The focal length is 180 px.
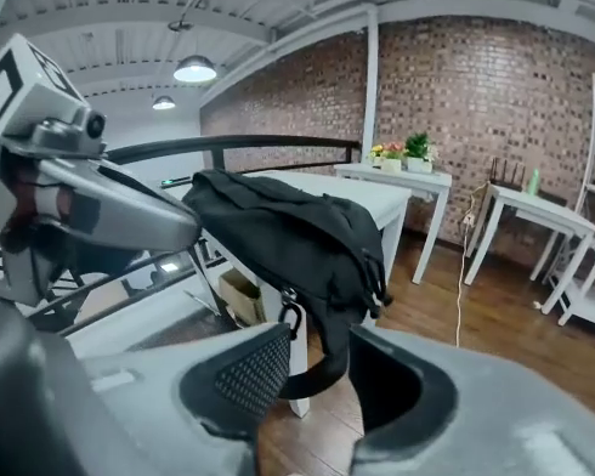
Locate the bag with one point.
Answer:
(294, 231)

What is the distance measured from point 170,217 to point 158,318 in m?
1.327

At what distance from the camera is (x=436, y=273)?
1214 millimetres

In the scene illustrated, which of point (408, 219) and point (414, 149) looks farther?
point (408, 219)

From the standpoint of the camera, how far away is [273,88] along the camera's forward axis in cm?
243.9

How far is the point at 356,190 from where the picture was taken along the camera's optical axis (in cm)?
53.6

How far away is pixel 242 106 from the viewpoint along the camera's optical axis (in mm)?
3160

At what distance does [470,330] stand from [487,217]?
1113 millimetres

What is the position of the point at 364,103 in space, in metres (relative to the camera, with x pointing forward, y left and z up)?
(1.632, -0.701, 1.471)

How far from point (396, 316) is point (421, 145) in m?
1.082

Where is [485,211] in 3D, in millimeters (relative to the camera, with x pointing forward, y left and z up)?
(1135, -1659, 229)

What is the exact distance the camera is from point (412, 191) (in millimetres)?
1001

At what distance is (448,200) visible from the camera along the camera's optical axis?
1401 mm

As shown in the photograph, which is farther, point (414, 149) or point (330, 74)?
point (330, 74)

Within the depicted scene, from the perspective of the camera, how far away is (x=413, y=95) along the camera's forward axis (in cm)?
126.4

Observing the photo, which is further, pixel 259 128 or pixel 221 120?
pixel 221 120

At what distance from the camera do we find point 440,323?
2.740ft

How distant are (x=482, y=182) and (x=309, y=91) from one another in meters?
2.305
